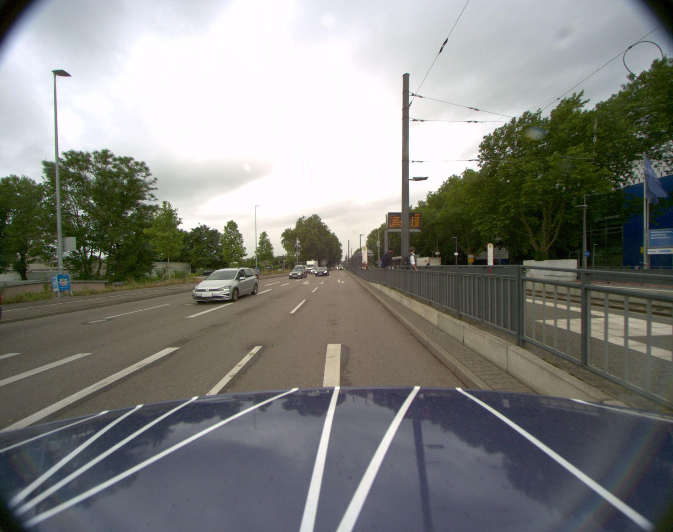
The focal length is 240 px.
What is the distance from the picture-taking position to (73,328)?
7.33 meters

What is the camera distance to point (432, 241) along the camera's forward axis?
189ft

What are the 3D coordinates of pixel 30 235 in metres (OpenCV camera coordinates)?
(-32.55, -3.48, 25.01)

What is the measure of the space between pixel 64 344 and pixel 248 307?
4972mm

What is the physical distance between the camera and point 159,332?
631cm

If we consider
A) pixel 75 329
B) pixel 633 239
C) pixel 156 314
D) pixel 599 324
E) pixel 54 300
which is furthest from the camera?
pixel 633 239

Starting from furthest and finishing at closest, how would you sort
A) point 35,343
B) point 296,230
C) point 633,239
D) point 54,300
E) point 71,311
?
point 296,230 > point 633,239 > point 54,300 > point 71,311 > point 35,343

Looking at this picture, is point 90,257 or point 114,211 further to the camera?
point 90,257

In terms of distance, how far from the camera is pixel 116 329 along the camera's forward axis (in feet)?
22.8

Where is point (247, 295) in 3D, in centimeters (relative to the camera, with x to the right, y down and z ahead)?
(-466, 138, 1224)

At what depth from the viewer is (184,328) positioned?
6.64m

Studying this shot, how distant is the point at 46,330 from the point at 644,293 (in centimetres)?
2103

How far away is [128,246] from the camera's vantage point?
103 feet

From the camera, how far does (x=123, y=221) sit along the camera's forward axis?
31.2 m

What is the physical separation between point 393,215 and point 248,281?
8.10 metres

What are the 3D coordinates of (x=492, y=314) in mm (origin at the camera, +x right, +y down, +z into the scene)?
(2103, 622, 3219)

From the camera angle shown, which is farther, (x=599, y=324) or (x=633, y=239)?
(x=633, y=239)

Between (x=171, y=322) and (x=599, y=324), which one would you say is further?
(x=171, y=322)

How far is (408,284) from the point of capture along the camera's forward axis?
729 cm

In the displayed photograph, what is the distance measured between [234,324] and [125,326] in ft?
11.2

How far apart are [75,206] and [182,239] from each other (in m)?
17.8

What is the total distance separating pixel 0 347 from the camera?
220 inches

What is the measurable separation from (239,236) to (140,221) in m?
12.4
